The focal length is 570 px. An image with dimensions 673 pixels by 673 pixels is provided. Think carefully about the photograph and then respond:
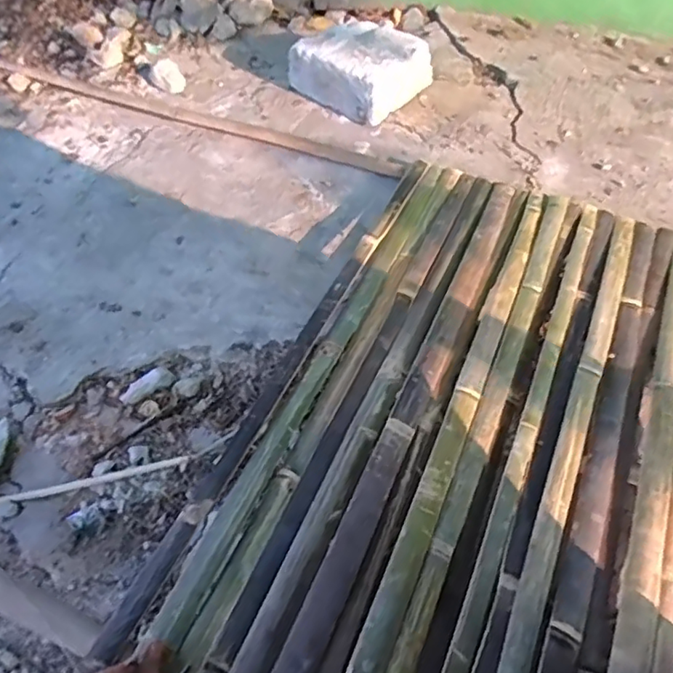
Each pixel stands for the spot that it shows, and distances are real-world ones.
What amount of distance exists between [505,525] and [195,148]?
87.8 cm

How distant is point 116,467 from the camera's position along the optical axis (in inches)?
27.66

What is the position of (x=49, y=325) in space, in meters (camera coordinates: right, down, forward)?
(-0.419, -0.015, 0.841)

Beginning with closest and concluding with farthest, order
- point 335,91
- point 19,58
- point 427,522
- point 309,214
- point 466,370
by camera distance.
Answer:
point 427,522 < point 466,370 < point 309,214 < point 335,91 < point 19,58

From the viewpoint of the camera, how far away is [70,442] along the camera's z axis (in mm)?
728

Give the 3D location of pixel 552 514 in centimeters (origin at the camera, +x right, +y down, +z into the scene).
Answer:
(22.8, 18.8, 60.6)

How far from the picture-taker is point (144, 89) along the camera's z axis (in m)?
1.251

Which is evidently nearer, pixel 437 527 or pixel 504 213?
pixel 437 527

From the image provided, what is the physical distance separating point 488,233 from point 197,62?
85.6 cm

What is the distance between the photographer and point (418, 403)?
681 millimetres

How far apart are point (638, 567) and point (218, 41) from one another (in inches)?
53.92

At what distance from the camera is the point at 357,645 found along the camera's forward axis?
1.768 ft

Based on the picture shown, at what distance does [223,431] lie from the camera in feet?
2.429

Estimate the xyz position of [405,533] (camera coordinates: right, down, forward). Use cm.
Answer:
(6.9, 19.9, 57.9)

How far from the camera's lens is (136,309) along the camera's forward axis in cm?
85.5

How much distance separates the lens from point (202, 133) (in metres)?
1.136

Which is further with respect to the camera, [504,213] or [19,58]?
[19,58]

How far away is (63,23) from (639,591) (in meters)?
1.636

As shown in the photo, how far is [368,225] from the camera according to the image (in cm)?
92.9

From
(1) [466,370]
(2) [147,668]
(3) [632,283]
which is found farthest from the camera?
(3) [632,283]

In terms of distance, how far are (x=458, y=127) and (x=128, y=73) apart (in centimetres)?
74.9

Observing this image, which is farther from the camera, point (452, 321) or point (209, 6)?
point (209, 6)

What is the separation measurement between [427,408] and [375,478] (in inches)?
4.60
